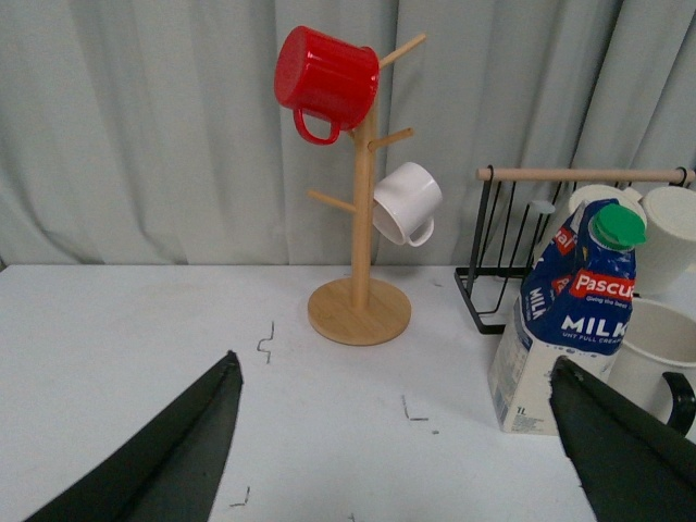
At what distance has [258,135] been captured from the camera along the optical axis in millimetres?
508

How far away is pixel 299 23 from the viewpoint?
43.6 cm

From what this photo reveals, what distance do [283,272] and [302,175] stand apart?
0.503 feet

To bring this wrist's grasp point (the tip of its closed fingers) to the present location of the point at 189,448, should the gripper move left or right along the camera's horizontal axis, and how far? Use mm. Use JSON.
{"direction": "left", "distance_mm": 36}

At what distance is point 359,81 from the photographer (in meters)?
0.368

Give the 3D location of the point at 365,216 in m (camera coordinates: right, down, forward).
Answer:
(0.019, -0.053, 0.458)

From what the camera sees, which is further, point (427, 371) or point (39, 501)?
point (427, 371)

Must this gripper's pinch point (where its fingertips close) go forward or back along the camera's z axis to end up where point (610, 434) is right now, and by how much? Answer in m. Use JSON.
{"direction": "back", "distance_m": 0.022}

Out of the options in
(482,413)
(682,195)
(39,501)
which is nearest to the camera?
(39,501)

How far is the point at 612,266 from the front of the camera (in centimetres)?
28.8

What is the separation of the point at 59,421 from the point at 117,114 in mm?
329

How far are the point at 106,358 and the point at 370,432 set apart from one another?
0.971 feet

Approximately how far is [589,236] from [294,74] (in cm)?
25.8

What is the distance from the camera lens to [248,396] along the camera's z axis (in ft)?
1.392

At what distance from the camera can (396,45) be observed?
45.5cm

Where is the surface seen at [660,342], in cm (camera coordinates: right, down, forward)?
(30.8, 7.3, 42.3)

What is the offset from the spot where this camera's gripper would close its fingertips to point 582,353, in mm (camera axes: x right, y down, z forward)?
(165, 43, 218)

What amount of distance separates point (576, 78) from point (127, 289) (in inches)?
24.01

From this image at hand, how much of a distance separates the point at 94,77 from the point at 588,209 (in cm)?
49.6

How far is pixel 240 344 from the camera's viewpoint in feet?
1.599

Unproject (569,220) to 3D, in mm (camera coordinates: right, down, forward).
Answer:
(180, -39, 351)

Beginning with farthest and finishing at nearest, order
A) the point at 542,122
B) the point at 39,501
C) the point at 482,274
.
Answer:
the point at 482,274 > the point at 542,122 > the point at 39,501

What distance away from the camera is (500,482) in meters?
0.349

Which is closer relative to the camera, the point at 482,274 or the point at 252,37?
the point at 252,37

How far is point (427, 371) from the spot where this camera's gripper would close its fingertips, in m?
0.373

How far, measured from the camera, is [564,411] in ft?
0.306

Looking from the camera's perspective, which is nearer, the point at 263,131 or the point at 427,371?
the point at 427,371
